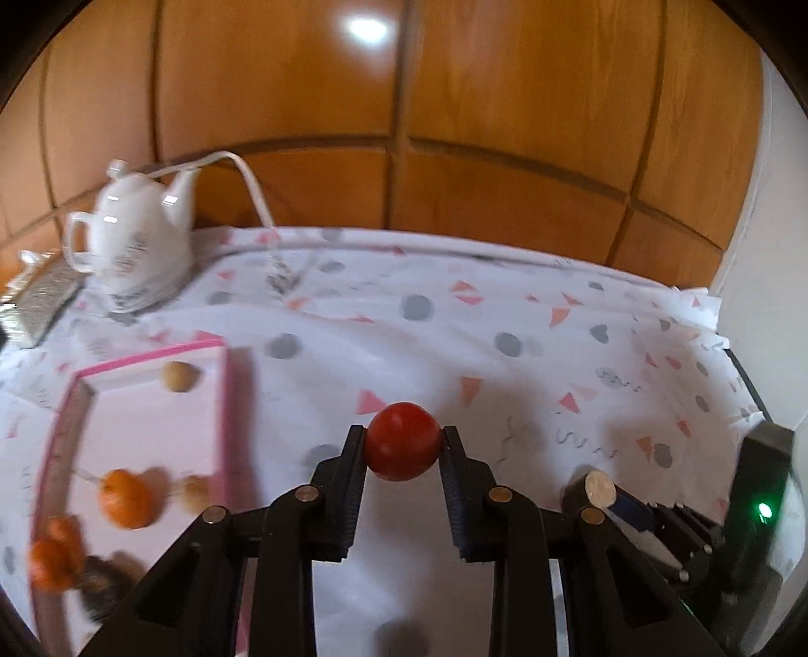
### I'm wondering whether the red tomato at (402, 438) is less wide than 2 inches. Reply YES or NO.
YES

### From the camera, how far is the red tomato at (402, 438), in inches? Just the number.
4.2

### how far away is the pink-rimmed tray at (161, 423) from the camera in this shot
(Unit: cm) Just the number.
18.8

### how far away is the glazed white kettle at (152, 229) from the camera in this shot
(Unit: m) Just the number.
0.250

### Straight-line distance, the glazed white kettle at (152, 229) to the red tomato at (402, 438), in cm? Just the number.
36.2

